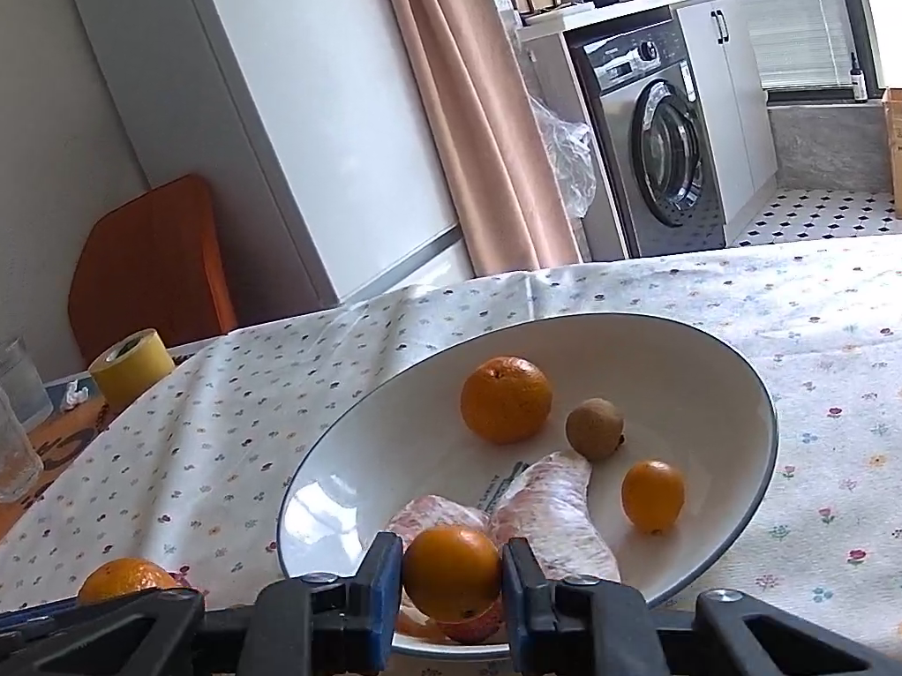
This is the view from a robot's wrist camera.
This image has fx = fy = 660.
Width across the small orange fruit seen at column 507, row 396, please.
Options: 19 mm | 89 mm | 41 mm | 9 mm
Answer: 41 mm
For this image, determine the depth of the bowl.
Options: 266 mm | 82 mm | 147 mm
Answer: 266 mm
Looking at this photo, what's the depth of the small orange fruit seen at column 507, row 396?
Options: 161 mm | 300 mm
Answer: 300 mm
